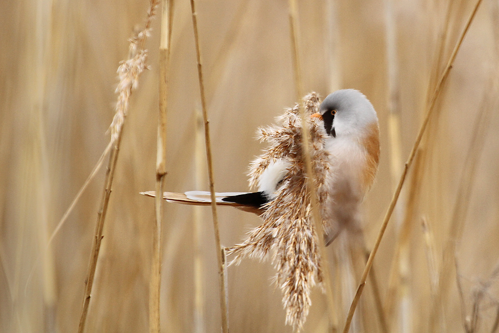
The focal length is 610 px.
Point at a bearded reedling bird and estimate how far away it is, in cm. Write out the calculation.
Pixel: (344, 164)
Edge pixels: (144, 193), (377, 137)
Size in pixels = sqrt((377 - 144)^2 + (193 - 137)^2) = 240 px
Physical size ≈ 13.5 cm
Depth = focal length * physical size / size in pixels = 610 * 13.5 / 240 = 34.3 cm
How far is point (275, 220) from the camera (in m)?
0.311
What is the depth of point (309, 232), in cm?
30.6
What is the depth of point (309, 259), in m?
0.303
